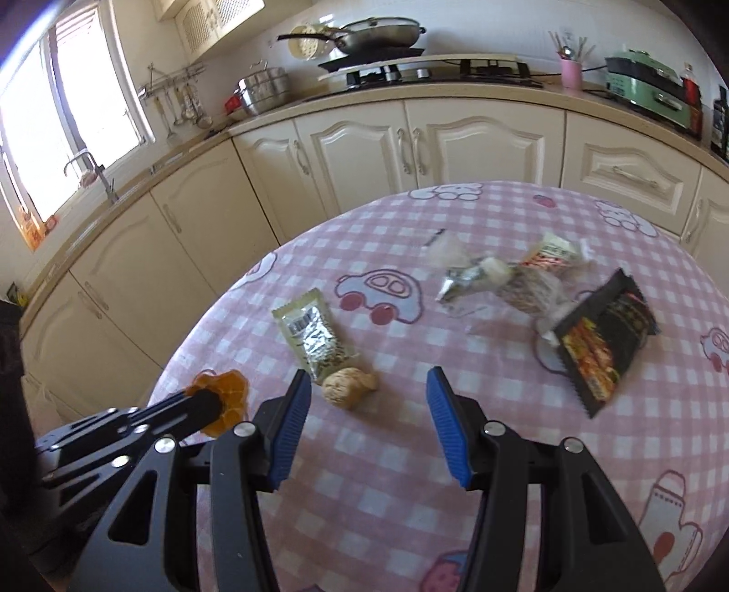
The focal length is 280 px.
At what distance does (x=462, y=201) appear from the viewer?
0.822 ft

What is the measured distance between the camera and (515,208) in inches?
8.99

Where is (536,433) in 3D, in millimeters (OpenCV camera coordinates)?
(83, 63, 109)

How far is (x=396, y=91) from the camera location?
57.1 cm

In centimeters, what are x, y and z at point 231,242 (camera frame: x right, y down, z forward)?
(-63.3, -28.7, 117.4)

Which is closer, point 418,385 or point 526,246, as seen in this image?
point 418,385

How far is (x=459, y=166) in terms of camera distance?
2.178 ft

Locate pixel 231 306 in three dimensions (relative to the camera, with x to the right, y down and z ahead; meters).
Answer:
(-0.118, 0.002, 0.223)

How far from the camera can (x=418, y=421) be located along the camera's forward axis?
0.13 metres

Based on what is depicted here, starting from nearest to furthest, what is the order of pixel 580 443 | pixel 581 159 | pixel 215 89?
pixel 580 443 < pixel 581 159 < pixel 215 89

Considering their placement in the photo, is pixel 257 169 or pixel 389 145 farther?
pixel 257 169

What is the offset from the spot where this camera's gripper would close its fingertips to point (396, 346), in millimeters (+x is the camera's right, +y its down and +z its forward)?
(16, -12, 34)

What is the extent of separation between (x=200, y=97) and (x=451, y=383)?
197.5 centimetres

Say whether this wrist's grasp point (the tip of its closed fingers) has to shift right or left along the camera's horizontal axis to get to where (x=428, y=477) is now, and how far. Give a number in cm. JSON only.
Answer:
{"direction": "right", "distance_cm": 2.7}

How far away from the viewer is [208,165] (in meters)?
0.93

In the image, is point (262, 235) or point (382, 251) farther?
point (262, 235)

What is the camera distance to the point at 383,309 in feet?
0.61

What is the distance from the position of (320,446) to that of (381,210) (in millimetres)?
220

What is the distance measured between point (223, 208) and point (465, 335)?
123.7cm

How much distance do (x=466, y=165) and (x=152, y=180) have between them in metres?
1.08

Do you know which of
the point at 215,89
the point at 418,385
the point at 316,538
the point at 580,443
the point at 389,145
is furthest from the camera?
the point at 215,89

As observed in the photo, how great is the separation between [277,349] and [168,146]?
1740mm

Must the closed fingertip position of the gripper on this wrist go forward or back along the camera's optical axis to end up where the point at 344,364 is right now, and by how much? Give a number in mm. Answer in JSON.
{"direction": "forward", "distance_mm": 27}

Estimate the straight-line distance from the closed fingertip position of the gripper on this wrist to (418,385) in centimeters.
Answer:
3.1

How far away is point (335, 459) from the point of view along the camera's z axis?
12.5 centimetres

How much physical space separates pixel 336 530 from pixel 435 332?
0.12 metres

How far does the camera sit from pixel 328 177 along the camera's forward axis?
0.93m
